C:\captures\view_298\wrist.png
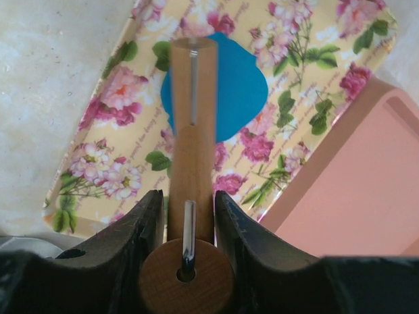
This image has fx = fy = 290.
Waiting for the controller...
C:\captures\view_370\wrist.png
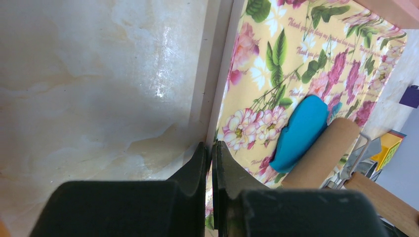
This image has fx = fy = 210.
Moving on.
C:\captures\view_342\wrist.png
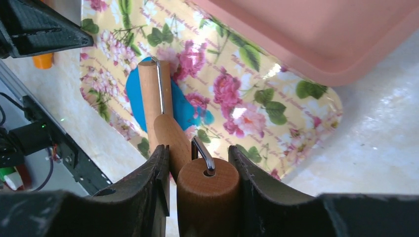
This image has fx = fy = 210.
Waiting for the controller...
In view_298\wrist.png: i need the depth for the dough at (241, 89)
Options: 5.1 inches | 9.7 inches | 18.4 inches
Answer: 9.7 inches
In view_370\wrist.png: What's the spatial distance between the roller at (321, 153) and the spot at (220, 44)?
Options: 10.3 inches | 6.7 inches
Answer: 6.7 inches
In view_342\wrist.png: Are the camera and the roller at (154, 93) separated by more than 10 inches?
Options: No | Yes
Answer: No
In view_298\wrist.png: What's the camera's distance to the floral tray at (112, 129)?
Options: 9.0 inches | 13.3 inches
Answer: 9.0 inches
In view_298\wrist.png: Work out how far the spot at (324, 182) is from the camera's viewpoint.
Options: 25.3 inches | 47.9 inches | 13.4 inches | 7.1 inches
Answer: 13.4 inches
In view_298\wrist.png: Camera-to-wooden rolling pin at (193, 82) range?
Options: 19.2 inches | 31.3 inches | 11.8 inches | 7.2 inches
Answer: 7.2 inches
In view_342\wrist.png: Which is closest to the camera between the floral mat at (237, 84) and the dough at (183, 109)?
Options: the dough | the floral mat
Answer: the floral mat
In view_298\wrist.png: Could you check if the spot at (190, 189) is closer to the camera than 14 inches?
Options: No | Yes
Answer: Yes
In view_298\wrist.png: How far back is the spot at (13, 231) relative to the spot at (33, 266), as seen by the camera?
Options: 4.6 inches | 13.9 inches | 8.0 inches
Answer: 8.0 inches
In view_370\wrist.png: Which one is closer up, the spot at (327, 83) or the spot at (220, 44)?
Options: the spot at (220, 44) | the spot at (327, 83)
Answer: the spot at (220, 44)
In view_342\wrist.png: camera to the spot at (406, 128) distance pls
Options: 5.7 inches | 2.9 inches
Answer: 5.7 inches
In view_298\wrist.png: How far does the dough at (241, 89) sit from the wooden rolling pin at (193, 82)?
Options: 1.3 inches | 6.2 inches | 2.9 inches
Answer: 2.9 inches
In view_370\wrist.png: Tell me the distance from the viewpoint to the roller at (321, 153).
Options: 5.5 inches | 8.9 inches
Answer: 8.9 inches
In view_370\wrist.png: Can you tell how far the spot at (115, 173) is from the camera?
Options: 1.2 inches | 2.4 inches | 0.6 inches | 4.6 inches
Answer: 4.6 inches
